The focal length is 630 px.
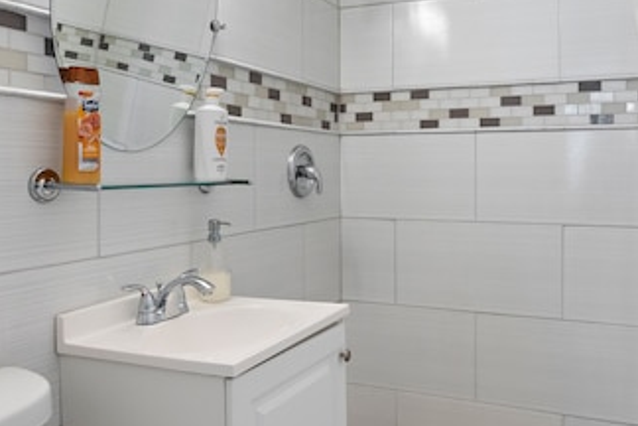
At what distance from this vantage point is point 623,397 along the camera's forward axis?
6.62 ft

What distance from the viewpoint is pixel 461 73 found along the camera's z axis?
2.19 metres

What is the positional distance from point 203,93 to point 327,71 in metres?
0.75

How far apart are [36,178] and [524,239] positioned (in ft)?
5.08

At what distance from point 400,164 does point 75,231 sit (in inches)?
50.6

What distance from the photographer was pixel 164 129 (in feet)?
5.01

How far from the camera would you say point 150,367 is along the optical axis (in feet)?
3.93

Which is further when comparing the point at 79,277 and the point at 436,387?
the point at 436,387

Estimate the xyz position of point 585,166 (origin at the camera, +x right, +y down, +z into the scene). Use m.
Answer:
(0.89, -0.16, 2.03)

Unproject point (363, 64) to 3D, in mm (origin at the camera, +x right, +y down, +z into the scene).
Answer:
(172, -570, 2355)

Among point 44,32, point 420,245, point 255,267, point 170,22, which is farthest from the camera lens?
point 420,245

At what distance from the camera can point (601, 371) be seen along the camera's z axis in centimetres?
204

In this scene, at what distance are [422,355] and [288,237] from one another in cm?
69

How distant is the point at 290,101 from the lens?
210cm

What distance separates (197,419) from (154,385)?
0.35ft

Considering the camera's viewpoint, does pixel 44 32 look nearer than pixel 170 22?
Yes

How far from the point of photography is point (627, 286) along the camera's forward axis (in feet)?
6.52

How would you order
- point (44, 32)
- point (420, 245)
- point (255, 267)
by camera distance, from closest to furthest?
point (44, 32)
point (255, 267)
point (420, 245)

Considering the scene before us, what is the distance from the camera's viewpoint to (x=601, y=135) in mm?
2000

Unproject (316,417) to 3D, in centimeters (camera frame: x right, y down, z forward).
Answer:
(0, 44, 140)

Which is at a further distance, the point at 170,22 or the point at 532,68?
the point at 532,68

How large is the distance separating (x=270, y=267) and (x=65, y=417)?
2.68 ft

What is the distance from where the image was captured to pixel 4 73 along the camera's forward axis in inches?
46.0
